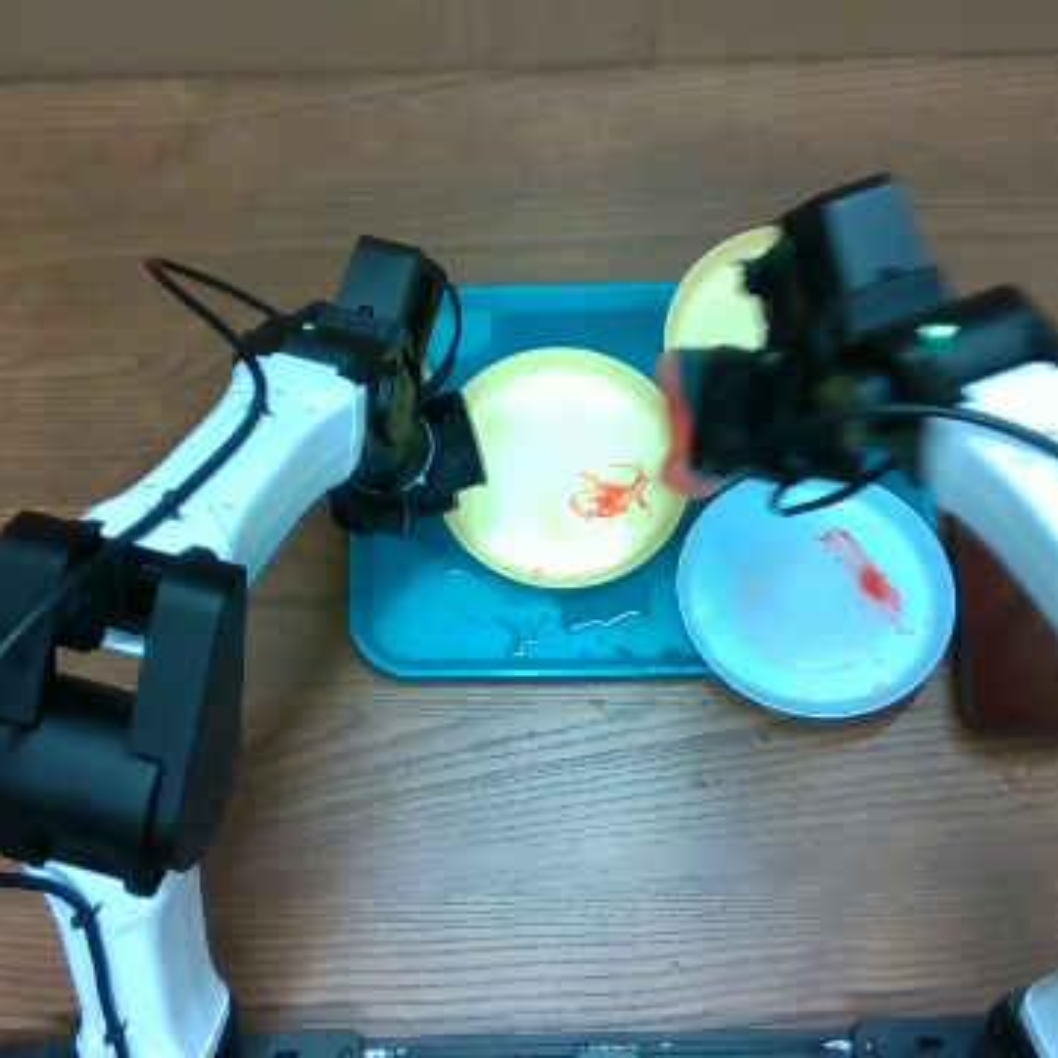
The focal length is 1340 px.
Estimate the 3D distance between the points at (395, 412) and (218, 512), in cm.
17.8
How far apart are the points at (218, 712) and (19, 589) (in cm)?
8.6
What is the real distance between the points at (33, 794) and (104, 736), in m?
0.034
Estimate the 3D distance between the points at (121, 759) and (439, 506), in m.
0.387
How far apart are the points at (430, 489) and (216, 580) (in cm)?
35.8
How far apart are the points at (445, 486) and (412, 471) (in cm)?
3.7
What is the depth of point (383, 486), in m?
0.809
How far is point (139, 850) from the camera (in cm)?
50.4
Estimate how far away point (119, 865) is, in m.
0.516
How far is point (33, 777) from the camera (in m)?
0.502
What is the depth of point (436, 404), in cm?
85.5
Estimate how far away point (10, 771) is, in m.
0.503
